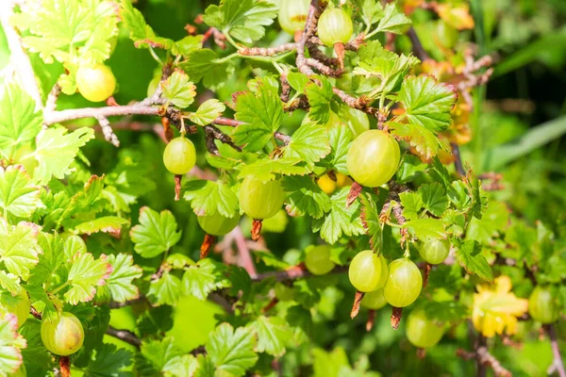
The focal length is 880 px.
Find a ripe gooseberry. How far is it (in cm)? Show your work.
Pixel: (374, 158)
Endpoints: (360, 184), (386, 132)
Size in pixels = √((386 − 360)² + (184 − 132)²) = 58 px
True size ≈ 2.0 cm
Distance from the camera = focal length × true size ÷ size in pixels = 880 × 2.0 ÷ 58 = 30.3 cm
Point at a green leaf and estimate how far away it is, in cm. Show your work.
Pixel: (258, 116)
Endpoints: (248, 150), (267, 80)
Size in pixels = √((267 − 248)² + (150 − 80)²) = 73 px
True size ≈ 2.6 cm
Distance from the camera = focal length × true size ÷ size in pixels = 880 × 2.6 ÷ 73 = 31.3 cm
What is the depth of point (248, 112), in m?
0.318
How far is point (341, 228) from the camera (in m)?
0.324
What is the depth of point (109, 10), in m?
0.364
